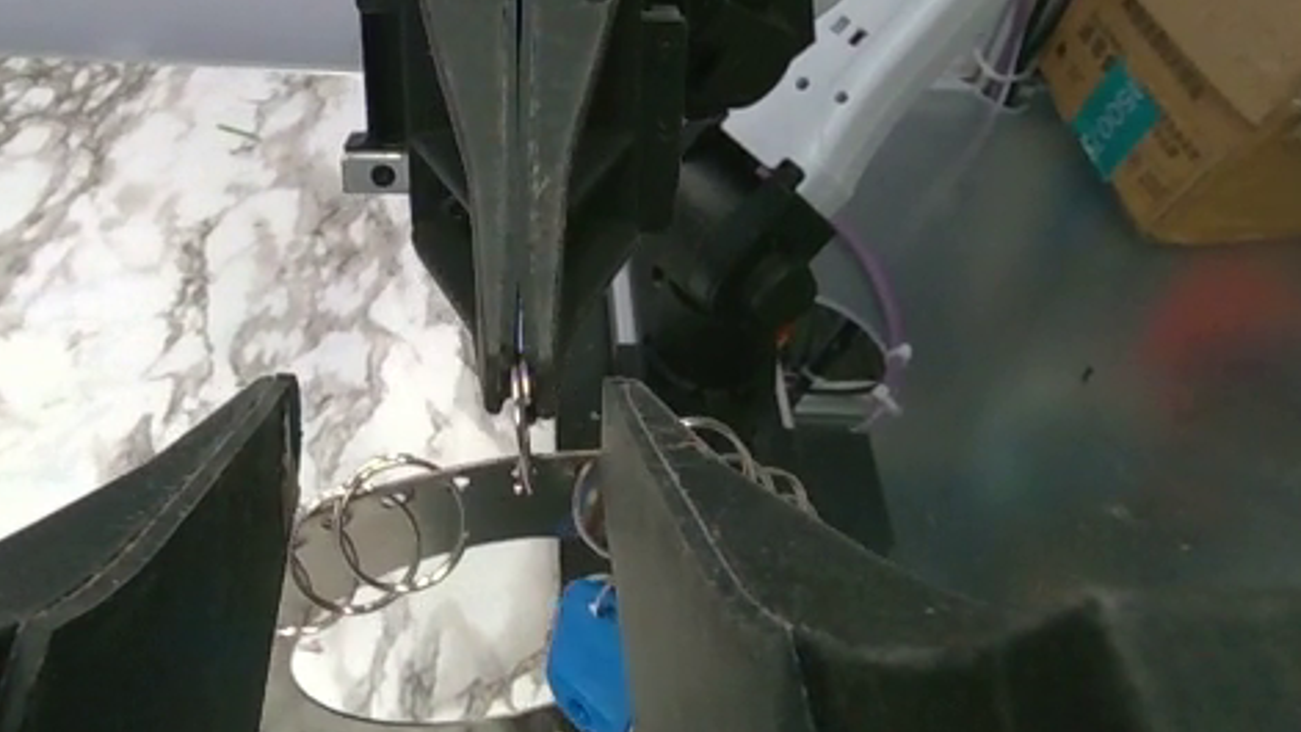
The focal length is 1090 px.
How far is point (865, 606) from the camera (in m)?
0.07
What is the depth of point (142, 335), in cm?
58.3
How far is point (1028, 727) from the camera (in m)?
0.04
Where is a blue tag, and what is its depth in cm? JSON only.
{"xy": [1122, 114], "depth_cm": 69.1}
